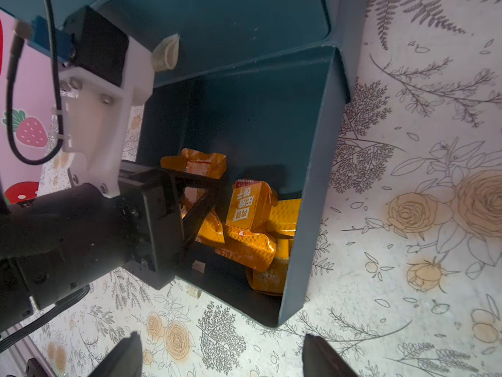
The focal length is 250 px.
How far left or right should I steer the arm to line up with the grey floral-print table cover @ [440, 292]? I need it in inches. Round it. Answer: 6 in right
